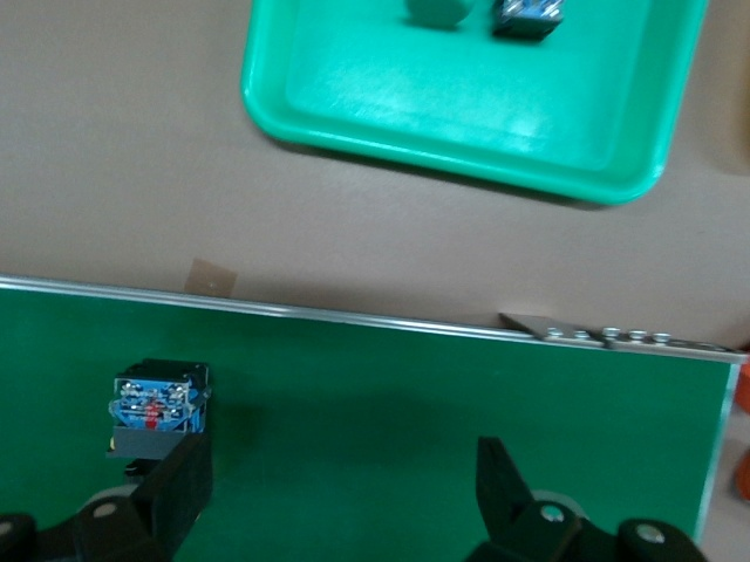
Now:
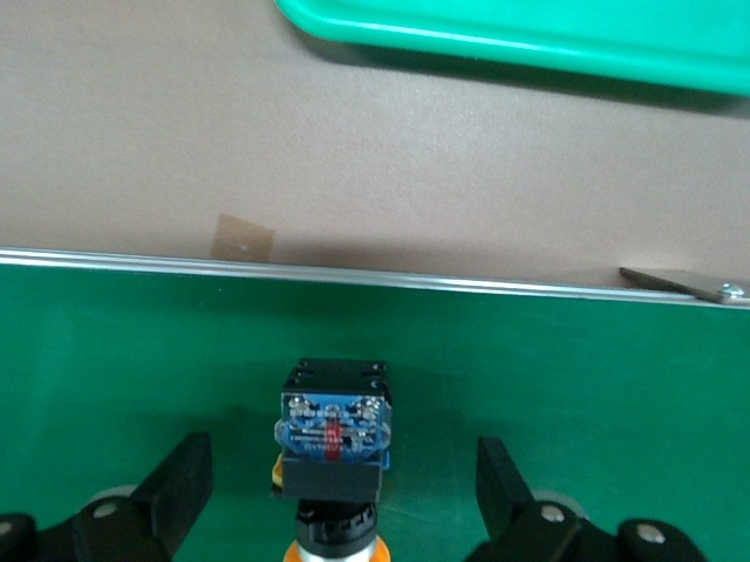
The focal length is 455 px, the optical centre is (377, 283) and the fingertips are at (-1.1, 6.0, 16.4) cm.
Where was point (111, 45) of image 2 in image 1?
[119, 127]
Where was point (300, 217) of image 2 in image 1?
[257, 263]
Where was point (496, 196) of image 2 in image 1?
[407, 255]
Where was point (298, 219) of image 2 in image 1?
[255, 265]
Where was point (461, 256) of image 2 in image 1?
[379, 299]
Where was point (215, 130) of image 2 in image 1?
[194, 195]
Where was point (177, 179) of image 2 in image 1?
[162, 230]
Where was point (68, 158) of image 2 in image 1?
[74, 208]
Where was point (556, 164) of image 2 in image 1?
[451, 234]
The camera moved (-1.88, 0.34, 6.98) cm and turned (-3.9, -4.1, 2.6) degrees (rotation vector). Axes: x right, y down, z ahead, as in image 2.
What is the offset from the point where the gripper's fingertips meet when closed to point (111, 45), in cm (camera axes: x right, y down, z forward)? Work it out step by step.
Match in image 1: (119, 127)
Lens distortion: small
Without the rotation = (119, 127) rotated by (3.9, 4.1, -2.6) degrees = (147, 109)
Shift in y = 109 - 45 = 64 px
Pixels from centre = 109 - 283 = -174 px
Depth = (focal length * move down - pixels from centre * move ahead) / shift = (455 * 0.34 - (-174) * 6.98) / 64 = (154.7 - (-1214.52)) / 64 = 1369.22 / 64 = 21.4 cm
Right of the camera ~ -12.7 cm
Down from the camera ~ -11.4 cm
Offset = (right, down, depth) - fingertips = (-12.7, -11.4, 21.4) - (-1.1, 6.0, 16.4) = (-11.6, -17.4, 5.0) cm
Between the fingers? no
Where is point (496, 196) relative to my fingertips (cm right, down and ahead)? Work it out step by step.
Match in image 1: (407, 255)
Lens distortion: small
Without the rotation = (407, 255) rotated by (3.9, 4.1, -2.6) degrees = (438, 221)
Shift in x = 438 - 496 = -58 px
Pixels from centre = 438 - 377 = 61 px
Depth = (focal length * move right - pixels from centre * move ahead) / shift = (455 * (-1.88) - 61 * 6.98) / (-58) = (-855.4 - 425.78) / (-58) = -1281.18 / (-58) = 22.1 cm
Right of the camera = (x - centre x) * depth / focal length = (496 - 377) * 22.1 / 455 = 5.8 cm
Down from the camera = (y - centre y) * depth / focal length = (196 - 283) * 22.1 / 455 = -4.2 cm
Offset = (right, down, depth) - fingertips = (5.8, -4.2, 22.1) - (-1.1, 6.0, 16.4) = (6.9, -10.2, 5.7) cm
Between the fingers? no
